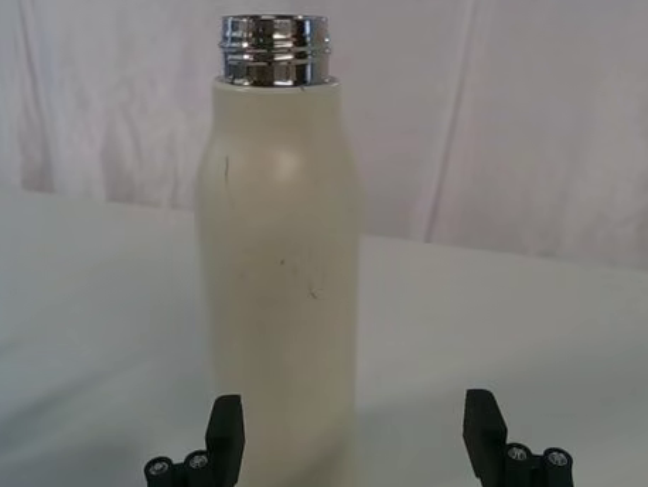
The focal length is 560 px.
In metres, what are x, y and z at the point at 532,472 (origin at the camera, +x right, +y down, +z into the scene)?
(0.056, 0.061, 0.148)

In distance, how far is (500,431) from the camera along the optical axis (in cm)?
15.6

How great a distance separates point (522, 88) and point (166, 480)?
0.501 meters

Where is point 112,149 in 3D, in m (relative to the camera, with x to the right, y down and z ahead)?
(-0.275, -0.123, 0.725)

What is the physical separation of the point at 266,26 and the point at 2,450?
0.903 ft

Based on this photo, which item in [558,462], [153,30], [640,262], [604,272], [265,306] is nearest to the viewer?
[558,462]

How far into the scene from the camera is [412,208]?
615 mm

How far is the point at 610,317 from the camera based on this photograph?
0.438 meters

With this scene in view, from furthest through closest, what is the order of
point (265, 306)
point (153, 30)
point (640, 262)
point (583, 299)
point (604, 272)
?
point (153, 30) > point (640, 262) > point (604, 272) > point (583, 299) > point (265, 306)

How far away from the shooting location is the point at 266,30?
7.27 inches

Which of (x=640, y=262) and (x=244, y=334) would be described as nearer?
(x=244, y=334)

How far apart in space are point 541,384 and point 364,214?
12.43 inches

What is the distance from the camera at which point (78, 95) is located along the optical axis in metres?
0.709

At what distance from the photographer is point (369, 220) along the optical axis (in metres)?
0.635

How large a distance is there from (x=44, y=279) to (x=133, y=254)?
8.3cm

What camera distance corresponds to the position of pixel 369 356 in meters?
0.394

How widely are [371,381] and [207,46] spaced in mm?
439

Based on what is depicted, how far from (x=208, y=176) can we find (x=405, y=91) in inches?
16.13

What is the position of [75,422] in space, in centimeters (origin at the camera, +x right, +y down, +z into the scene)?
(-14.6, 10.5, 33.1)

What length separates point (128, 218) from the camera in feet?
2.061

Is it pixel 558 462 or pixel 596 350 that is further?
pixel 596 350

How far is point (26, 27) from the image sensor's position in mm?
695

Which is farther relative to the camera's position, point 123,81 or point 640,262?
point 123,81
